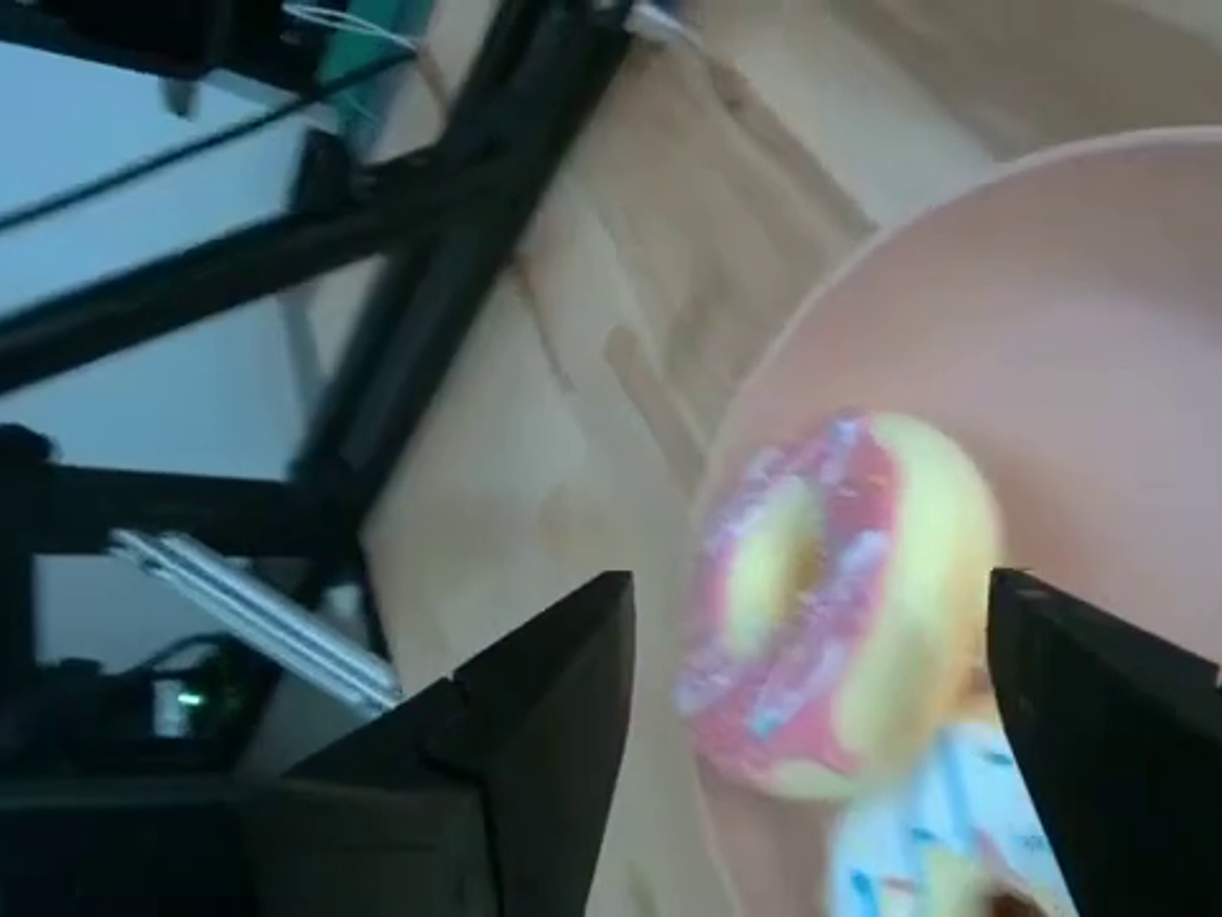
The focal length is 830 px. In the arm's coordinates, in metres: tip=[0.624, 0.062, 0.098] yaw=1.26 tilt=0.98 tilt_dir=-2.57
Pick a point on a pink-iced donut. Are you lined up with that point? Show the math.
Pink-iced donut: pixel (810, 612)
Going straight down, the gripper lands at: (1124, 610)
Gap right in the picture: about -0.030 m
Gap up in the picture: about -0.001 m
Picture right, in the arm's axes = (cos(yaw), sin(yaw)) = (cos(1.26), sin(1.26)) = (0.306, 0.952)
Picture up, in the arm's axes = (-sin(yaw), cos(yaw)) = (-0.952, 0.306)
Move = gap right * picture right + gap up * picture up = -0.030 * (0.306, 0.952) + (-0.001) * (-0.952, 0.306) = (-0.008, -0.029) m
New position = tip + move = (0.624, 0.062) + (-0.008, -0.029) = (0.616, 0.033) m
Distance to move = sqrt((-0.008)^2 + (-0.029)^2) = 0.030 m
Lined up (within 0.02 m)? 0.030 >= 0.02, so no
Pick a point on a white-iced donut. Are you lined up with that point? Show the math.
White-iced donut: pixel (948, 829)
Going straight down, the gripper lands at: (1124, 610)
Gap right in the picture: about -0.016 m
Gap up in the picture: about -0.039 m
Picture right, in the arm's axes = (cos(yaw), sin(yaw)) = (cos(1.26), sin(1.26)) = (0.306, 0.952)
Picture up, in the arm's axes = (-sin(yaw), cos(yaw)) = (-0.952, 0.306)
Move = gap right * picture right + gap up * picture up = -0.016 * (0.306, 0.952) + (-0.039) * (-0.952, 0.306) = (0.032, -0.027) m
New position = tip + move = (0.624, 0.062) + (0.032, -0.027) = (0.656, 0.035) m
Distance to move = sqrt(0.032^2 + (-0.027)^2) = 0.042 m
Lined up (within 0.02 m)? 0.042 >= 0.02, so no
